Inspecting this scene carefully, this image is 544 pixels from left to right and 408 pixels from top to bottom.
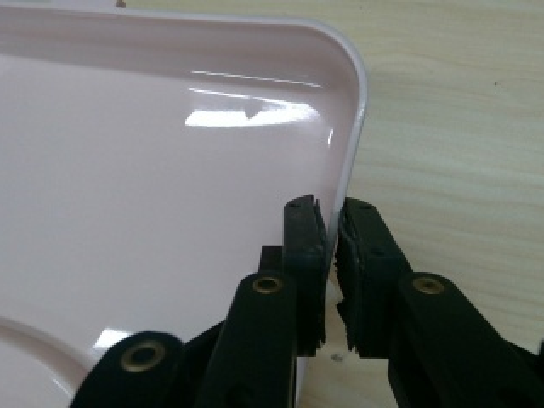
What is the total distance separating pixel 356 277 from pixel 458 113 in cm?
18.0

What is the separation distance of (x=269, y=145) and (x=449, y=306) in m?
0.13

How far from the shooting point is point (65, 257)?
0.20 metres

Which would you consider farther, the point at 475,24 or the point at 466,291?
the point at 475,24

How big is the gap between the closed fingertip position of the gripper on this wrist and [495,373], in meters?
0.07

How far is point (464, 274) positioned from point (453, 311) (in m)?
0.15

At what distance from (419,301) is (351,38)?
22.0cm

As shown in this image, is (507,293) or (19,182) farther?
(19,182)

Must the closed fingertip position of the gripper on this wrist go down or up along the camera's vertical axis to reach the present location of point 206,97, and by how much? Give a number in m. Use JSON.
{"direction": "up", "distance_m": 0.059}

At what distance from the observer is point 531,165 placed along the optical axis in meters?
0.20

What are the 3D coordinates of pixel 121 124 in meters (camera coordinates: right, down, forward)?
(-0.078, -0.041, 0.198)

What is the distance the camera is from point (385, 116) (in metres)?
0.23

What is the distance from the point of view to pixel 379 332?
7.6 cm

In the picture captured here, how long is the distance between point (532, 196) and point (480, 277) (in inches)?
2.12

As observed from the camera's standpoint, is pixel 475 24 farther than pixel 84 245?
Yes

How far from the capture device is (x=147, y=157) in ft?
0.63

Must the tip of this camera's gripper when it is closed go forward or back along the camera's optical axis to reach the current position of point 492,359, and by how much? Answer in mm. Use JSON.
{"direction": "back", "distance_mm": 61}

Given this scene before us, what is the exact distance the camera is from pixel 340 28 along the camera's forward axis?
0.25m

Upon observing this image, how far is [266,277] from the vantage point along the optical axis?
0.241 feet

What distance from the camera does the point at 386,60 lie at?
0.23 metres

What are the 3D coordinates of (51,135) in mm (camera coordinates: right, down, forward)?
(-120, -38, 209)

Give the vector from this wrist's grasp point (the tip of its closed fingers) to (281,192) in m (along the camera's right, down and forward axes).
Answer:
(-0.011, -0.011, 0.058)

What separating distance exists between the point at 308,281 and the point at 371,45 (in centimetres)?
20.8

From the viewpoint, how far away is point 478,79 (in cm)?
21.4

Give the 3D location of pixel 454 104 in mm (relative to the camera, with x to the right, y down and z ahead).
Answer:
(110, -60, 215)
